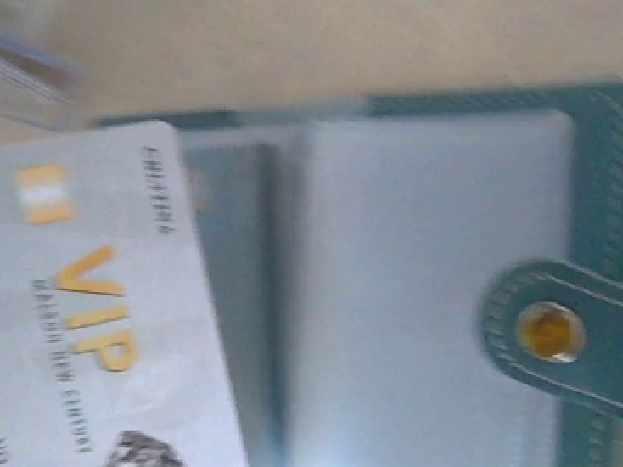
If I'm looking through this camera, how far away is the edge-on grey-white VIP card at pixel <84, 352> (inches)? Answer: about 5.5 inches
For this image, determine the depth of the surface at <593, 445>. [inches] Answer: about 4.8 inches
How far into the scene is the surface at <116, 131>, counting from the camera (inches)? Answer: about 5.4 inches
Tell me if the surface at <43, 258> is farther away than the surface at <230, 17>. Reply YES or NO. Answer: NO
how far apart the surface at <593, 445> and the edge-on grey-white VIP card at pixel <84, 352>
[inches] Answer: about 4.1 inches
